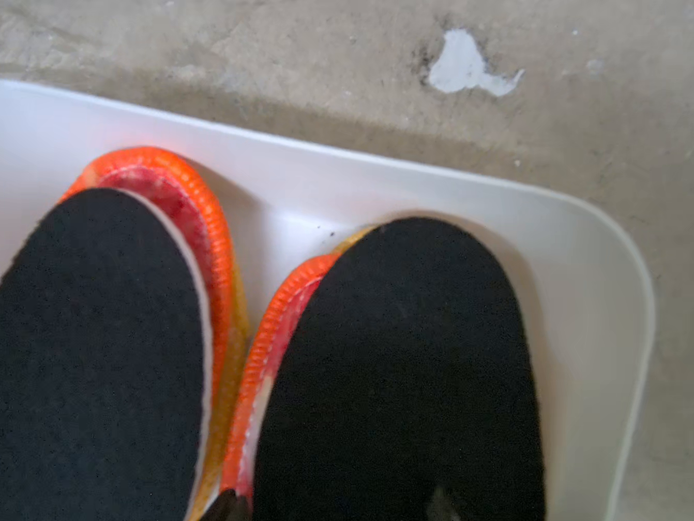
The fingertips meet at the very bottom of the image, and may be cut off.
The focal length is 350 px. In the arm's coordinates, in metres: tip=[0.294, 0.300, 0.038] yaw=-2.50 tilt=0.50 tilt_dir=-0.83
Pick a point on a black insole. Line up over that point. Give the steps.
Black insole: at (54, 492)
Spot straight below the gripper: (334, 508)
Gap right in the image ≈ -0.078 m
Gap up in the image ≈ 0.002 m
Image right, in the arm's axes = (cos(yaw), sin(yaw)) = (cos(-2.50), sin(-2.50)) = (-0.801, -0.598)
Image up, in the arm's axes = (-sin(yaw), cos(yaw)) = (0.598, -0.801)
Move = gap right · image right + gap up · image up = -0.078 · (-0.801, -0.598) + 0.002 · (0.598, -0.801) = (0.064, 0.045) m
Target = tip + move = (0.294, 0.300) + (0.064, 0.045) = (0.358, 0.345) m
Length of the move = √(0.064² + 0.045²) = 0.078 m
Lined up already (within 0.02 m)? 0.078 ≥ 0.02, so no
